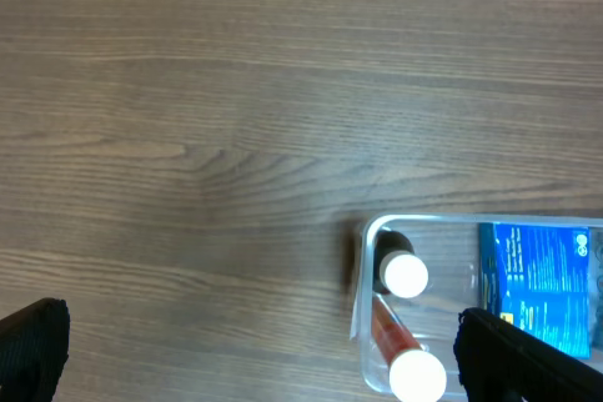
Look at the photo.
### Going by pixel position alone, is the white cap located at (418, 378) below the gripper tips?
Yes

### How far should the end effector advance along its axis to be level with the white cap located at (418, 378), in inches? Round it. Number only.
4

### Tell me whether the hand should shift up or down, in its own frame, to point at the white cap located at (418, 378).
down

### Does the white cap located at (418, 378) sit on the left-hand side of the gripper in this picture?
No

